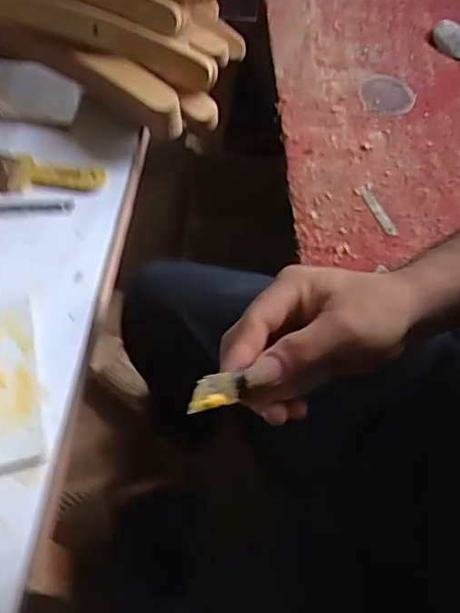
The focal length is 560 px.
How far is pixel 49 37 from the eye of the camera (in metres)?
0.731

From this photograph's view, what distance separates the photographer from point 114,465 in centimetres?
101.2

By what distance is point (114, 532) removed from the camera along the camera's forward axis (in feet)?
2.616

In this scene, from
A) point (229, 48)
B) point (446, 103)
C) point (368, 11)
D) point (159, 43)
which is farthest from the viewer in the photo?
point (368, 11)

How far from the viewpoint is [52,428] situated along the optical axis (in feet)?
1.867

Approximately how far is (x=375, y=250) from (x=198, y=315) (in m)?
0.318

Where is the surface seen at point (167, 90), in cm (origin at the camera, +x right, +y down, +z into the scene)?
(-7.9, -27.2, 70.8)

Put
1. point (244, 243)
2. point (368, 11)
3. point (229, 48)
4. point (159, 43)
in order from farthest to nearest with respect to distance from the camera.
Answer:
1. point (244, 243)
2. point (368, 11)
3. point (229, 48)
4. point (159, 43)

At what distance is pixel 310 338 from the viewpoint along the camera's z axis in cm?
32.3

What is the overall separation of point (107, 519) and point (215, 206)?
0.623 m

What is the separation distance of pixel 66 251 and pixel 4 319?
0.109 m

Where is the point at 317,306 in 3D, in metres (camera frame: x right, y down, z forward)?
(0.052, 0.000, 0.336)

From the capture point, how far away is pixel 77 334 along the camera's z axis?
0.613 metres

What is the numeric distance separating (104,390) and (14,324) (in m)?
0.413

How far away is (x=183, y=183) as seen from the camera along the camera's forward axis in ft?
3.605

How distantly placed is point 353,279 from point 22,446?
37.9cm

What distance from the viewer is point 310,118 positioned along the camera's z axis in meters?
0.909

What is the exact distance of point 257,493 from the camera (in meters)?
0.832

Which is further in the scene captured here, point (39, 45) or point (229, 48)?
point (229, 48)

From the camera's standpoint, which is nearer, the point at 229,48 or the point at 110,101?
the point at 110,101

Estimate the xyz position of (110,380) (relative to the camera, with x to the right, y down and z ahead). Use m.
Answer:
(-0.209, 0.130, 0.999)

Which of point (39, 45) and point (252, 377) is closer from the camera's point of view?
point (252, 377)

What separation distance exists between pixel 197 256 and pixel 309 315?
2.916ft
